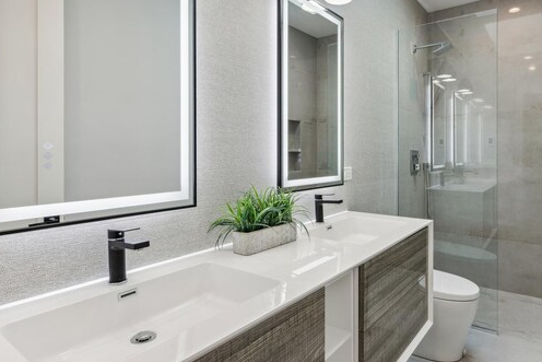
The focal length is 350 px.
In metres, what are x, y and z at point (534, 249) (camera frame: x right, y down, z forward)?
(2.29, 0.60, 2.78)

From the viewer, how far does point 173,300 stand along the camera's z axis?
108 cm

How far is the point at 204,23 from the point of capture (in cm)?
133

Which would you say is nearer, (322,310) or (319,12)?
(322,310)

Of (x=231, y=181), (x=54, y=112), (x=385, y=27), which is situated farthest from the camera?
(x=385, y=27)

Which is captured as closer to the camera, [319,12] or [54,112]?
[54,112]

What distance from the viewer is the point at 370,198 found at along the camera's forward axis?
2.41 metres

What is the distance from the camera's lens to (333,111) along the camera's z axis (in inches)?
79.5

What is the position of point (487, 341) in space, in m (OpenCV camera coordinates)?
(1.50, 1.11, 2.22)

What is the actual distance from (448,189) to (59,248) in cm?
263

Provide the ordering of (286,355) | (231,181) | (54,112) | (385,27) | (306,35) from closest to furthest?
(286,355), (54,112), (231,181), (306,35), (385,27)

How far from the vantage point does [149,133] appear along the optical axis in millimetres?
1197

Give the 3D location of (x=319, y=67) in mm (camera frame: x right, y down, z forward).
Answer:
(273, -624, 1902)

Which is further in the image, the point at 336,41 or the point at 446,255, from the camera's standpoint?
the point at 446,255

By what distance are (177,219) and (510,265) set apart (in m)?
3.06

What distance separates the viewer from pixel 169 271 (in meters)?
1.10

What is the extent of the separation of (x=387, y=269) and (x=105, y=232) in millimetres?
988

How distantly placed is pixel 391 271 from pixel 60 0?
54.6 inches

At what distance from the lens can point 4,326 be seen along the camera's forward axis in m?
0.79

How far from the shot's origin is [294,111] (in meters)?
1.74

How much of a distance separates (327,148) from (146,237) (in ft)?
3.79

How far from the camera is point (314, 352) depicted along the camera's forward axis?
94cm

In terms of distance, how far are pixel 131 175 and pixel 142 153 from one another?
8 cm
